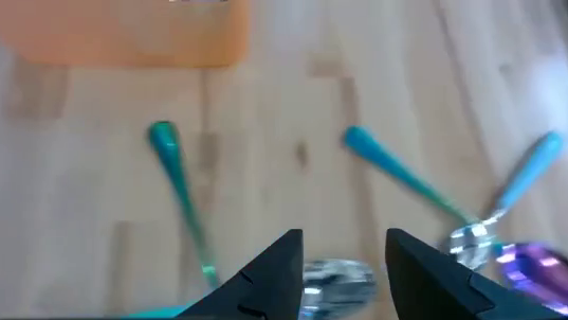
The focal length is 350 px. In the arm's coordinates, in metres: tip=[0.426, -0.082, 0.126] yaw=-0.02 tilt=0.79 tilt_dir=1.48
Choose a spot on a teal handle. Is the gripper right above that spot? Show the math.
Teal handle: at (360, 141)
Spot straight below the gripper: (323, 297)
Offset right in the picture ≈ 0.028 m
Offset up in the picture ≈ 0.112 m
Picture right, in the arm's axes = (cos(yaw), sin(yaw)) = (cos(-0.02), sin(-0.02)) = (1.000, -0.020)
Picture up, in the arm's axes = (-sin(yaw), cos(yaw)) = (0.020, 1.000)
Move = offset right × picture right + offset up × picture up = 0.028 × (1.000, -0.020) + 0.112 × (0.020, 1.000) = (0.030, 0.111) m
Goal = tip + move = (0.426, -0.082) + (0.030, 0.111) = (0.456, 0.029) m
Length of the move = √(0.030² + 0.111²) = 0.115 m
Lined up (within 0.02 m)? 0.115 ≥ 0.02, so no
